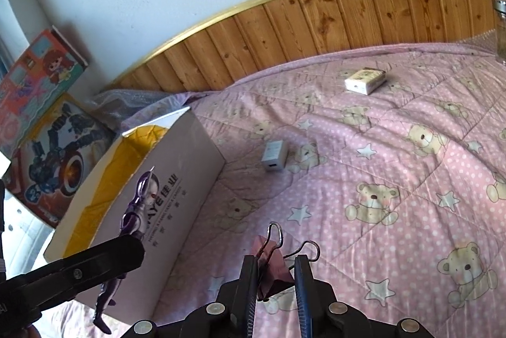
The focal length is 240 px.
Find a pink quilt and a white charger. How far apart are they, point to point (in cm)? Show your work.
Pink quilt: at (438, 192), depth: about 22.3 cm
White charger: at (275, 155), depth: about 33.9 cm
Offset across the image: about 19.2 cm
Depth offset = 33.9 - 22.3 = 11.6 cm
Distance = sqrt(offset across the image^2 + depth offset^2) = sqrt(19.2^2 + 11.6^2) = 22.4 cm
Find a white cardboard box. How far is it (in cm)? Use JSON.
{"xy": [186, 161], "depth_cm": 32.3}
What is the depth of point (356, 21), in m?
0.456
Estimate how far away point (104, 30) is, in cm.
53.7
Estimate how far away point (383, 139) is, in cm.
30.5
